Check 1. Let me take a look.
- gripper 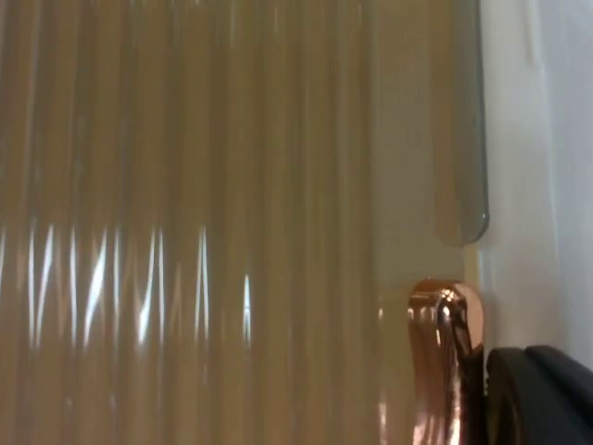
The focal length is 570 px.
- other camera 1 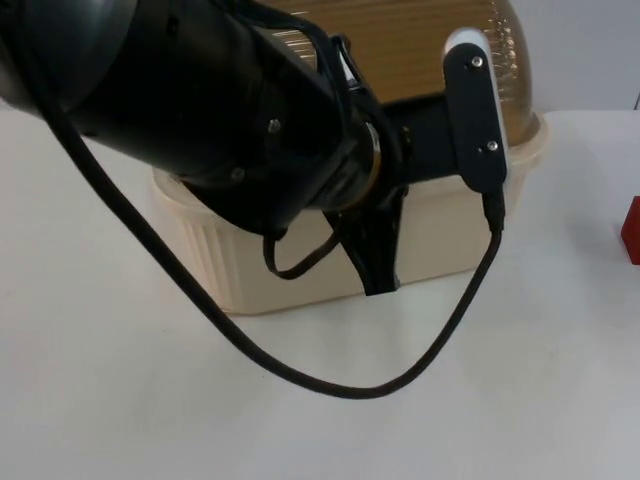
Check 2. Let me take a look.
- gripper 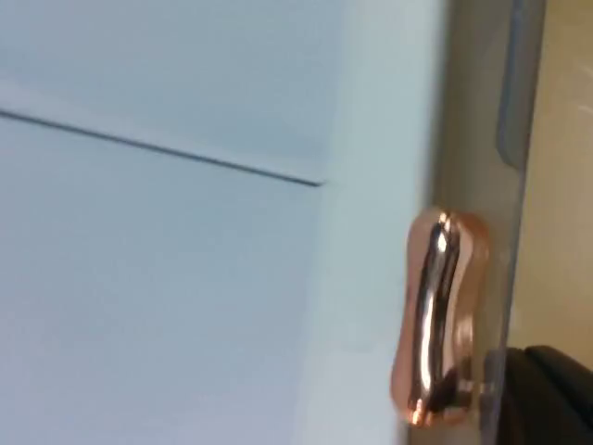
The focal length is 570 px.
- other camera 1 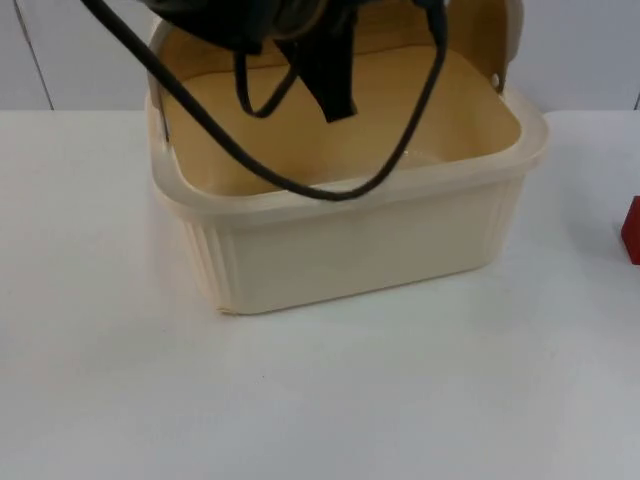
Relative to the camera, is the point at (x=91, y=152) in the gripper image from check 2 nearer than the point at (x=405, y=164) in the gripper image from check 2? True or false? True
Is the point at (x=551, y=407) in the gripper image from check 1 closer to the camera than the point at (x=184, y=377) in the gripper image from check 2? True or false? True
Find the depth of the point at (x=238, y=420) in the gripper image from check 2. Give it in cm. 43.4 cm
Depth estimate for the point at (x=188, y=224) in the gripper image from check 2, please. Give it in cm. 36.6 cm
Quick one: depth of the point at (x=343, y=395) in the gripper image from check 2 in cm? 47.9 cm
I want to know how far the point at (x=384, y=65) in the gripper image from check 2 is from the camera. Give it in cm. 40.6 cm
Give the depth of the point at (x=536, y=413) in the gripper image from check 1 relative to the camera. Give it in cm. 9.1 cm
